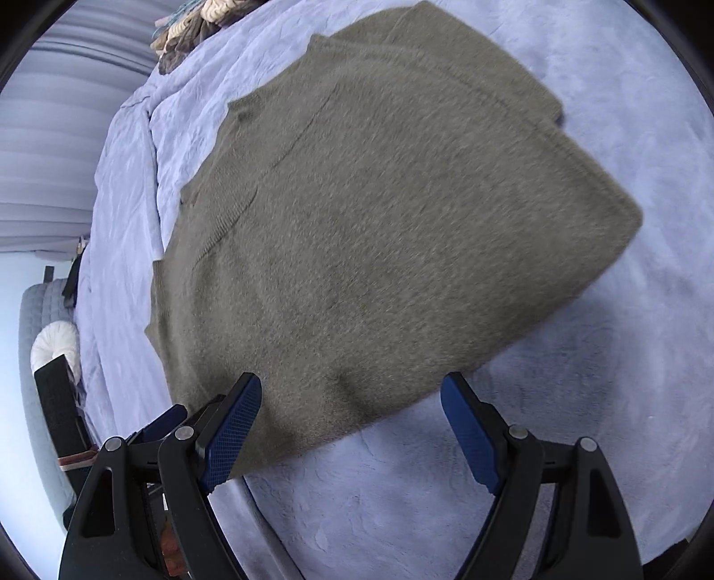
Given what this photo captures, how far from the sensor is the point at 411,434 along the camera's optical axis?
0.135 meters

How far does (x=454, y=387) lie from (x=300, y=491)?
15.2cm

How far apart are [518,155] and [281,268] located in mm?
156

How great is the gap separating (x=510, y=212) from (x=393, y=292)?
0.238 feet

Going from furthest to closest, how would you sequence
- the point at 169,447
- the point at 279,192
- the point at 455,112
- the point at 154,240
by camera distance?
the point at 154,240 → the point at 279,192 → the point at 455,112 → the point at 169,447

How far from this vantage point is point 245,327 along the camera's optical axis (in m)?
0.193

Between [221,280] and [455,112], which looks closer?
[455,112]

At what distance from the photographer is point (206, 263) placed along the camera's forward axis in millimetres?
218

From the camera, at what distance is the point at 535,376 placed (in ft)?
0.347

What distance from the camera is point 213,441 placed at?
0.222ft

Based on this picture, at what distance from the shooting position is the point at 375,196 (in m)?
0.145

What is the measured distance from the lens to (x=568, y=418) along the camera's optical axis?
0.095m

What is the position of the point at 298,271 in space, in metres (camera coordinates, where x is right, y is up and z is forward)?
(-0.032, 0.023, 0.169)

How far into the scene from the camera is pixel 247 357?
0.192 m

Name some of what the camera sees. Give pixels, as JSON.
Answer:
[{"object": "white round cushion", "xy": [56, 343]}, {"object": "grey quilted seat", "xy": [31, 338]}]

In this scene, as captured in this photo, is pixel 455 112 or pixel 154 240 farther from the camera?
pixel 154 240

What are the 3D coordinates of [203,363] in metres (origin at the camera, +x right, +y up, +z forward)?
(-0.135, -0.050, 0.223)

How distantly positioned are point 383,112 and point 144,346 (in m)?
0.396
